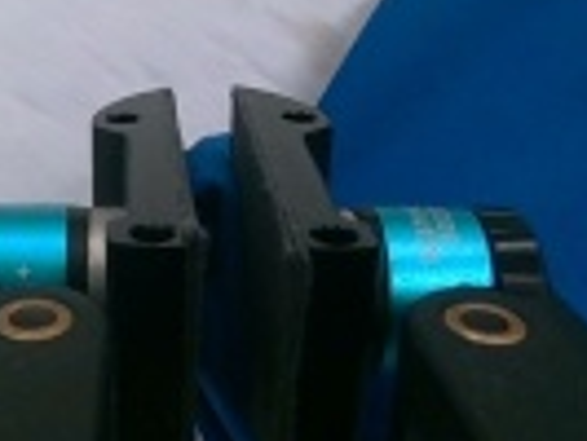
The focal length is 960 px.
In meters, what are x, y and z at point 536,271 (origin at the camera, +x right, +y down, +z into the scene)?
(0.021, 0.004, 0.089)

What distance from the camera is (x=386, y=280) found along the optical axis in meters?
0.087

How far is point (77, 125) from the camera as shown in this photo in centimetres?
14.1

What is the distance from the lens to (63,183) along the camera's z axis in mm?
137

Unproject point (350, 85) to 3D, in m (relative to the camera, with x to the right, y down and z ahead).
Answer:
(0.008, -0.020, 0.147)

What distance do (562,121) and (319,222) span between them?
0.075 m

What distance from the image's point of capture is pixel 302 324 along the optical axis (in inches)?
3.31

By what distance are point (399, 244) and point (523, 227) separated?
0.038 feet

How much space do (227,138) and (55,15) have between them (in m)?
0.042

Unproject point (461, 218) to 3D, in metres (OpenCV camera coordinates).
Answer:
(0.015, 0.000, 0.092)

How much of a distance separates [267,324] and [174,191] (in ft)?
0.049

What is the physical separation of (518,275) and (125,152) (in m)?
0.039

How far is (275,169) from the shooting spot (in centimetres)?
9.4

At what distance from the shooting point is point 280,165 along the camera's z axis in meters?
0.095

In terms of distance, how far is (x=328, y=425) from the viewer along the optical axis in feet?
0.289

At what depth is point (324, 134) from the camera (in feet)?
0.340

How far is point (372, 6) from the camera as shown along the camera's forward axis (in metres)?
0.164
